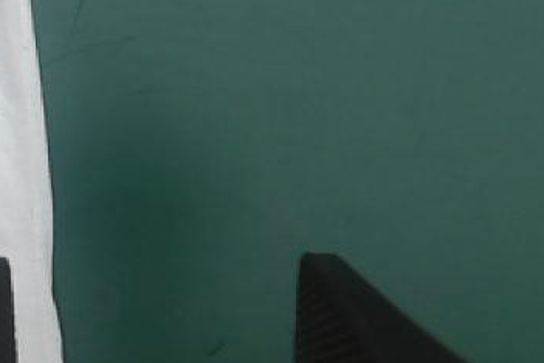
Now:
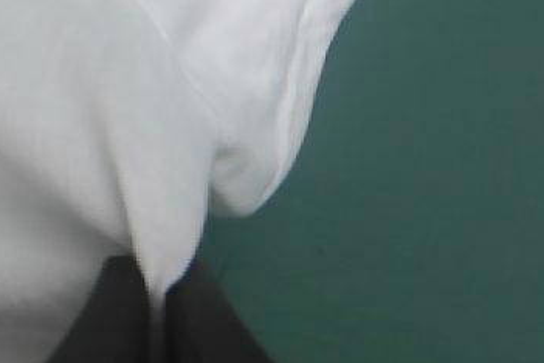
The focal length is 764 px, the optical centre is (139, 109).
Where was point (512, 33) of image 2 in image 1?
out of view
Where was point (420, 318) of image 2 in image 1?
[269, 3]
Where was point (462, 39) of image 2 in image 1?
out of view
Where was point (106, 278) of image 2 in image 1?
on the gripper
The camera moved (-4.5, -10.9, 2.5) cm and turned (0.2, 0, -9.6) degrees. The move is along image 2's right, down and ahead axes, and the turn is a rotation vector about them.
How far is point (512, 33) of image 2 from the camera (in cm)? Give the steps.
Same point in image 1: out of view, so can't triangulate
Depth ≈ 28.5 cm
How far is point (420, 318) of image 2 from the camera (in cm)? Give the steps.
Same point in image 1: (269, 3)
Lens distortion: small
Corrected for the turn = (269, 3) rotated by (-0.2, 0, 9.6) degrees = (285, 29)
Disparity in y = 29 - 318 = -289 px
Pixels from centre = 29 - 109 = -80 px
Depth = (focal length × move down - pixels from centre × move ahead) / disparity = (764 × (-10.9) - (-80) × 2.5) / (-289) = (-8327.6 - (-200)) / (-289) = -8127.6 / (-289) = 28.1 cm
